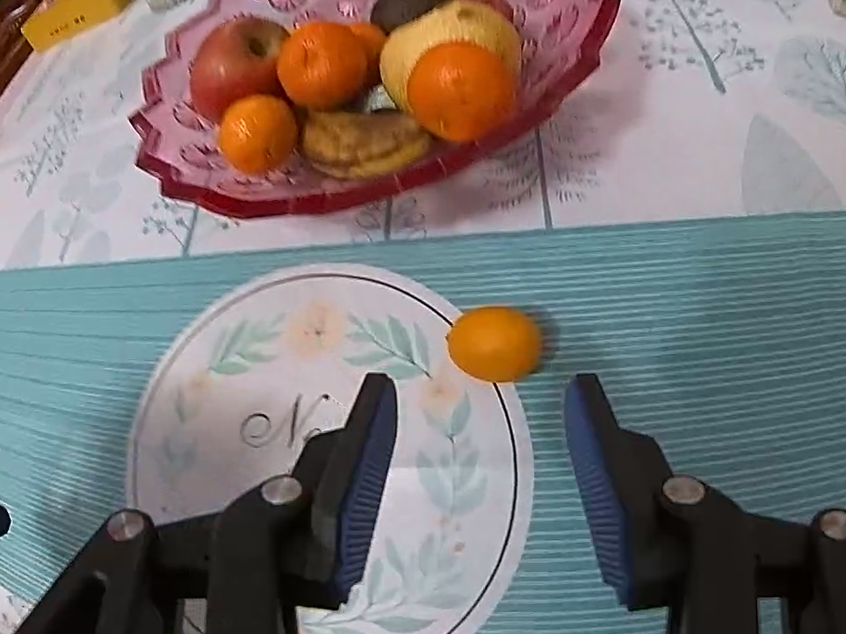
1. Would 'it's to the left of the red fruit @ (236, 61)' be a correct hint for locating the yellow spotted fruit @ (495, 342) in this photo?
no
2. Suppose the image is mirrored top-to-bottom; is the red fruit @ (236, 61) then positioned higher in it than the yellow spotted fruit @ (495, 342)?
no
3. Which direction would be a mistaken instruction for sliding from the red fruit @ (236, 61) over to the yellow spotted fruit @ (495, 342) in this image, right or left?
left
